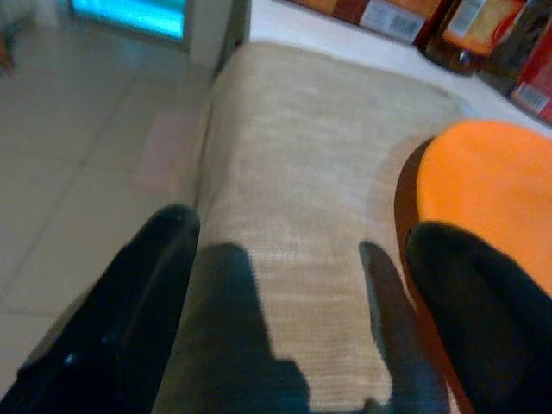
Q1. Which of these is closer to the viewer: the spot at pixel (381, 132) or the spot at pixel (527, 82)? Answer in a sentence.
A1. I'd say the spot at pixel (381, 132).

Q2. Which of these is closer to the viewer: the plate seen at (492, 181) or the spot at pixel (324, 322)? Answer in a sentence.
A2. I'd say the spot at pixel (324, 322).

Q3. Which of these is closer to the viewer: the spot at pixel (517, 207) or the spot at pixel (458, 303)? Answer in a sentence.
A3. I'd say the spot at pixel (458, 303).

